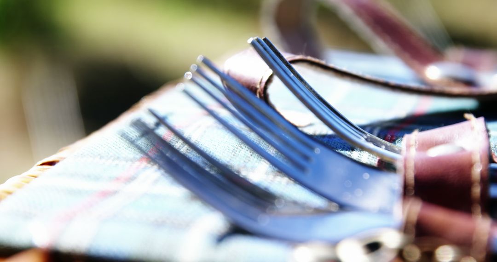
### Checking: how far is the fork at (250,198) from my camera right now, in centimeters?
Roughly 21.9 cm from the viewpoint.

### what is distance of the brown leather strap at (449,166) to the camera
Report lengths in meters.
Maybe 0.212 m.

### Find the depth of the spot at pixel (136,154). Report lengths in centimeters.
It's 25.1 cm away.

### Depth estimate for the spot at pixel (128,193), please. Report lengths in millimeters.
227 mm from the camera.

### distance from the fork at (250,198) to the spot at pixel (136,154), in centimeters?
About 4.9 cm apart.

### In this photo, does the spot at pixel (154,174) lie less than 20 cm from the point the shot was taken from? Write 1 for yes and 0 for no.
0

